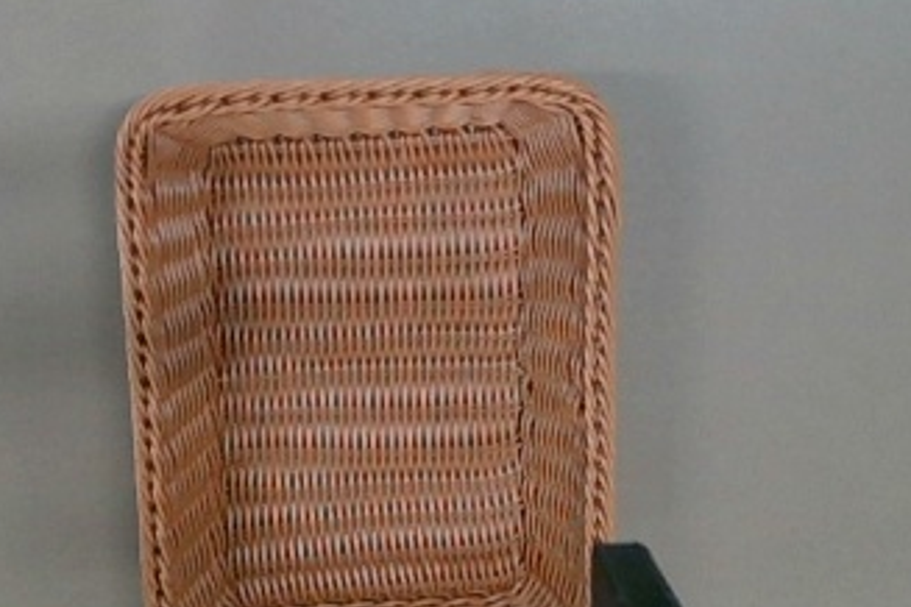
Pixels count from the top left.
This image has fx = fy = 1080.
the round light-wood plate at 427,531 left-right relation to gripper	round light-wood plate not visible
